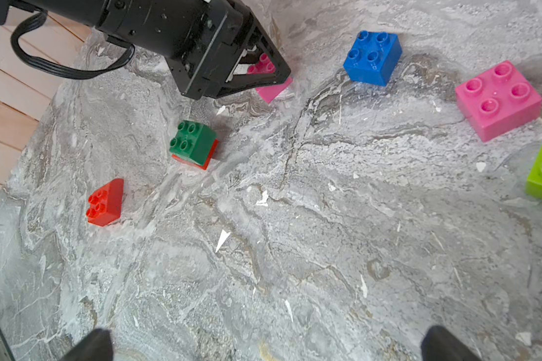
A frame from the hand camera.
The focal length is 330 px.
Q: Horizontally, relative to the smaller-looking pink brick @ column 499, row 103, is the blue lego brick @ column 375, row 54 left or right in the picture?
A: left
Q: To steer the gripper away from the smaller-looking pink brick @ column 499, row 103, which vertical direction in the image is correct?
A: down
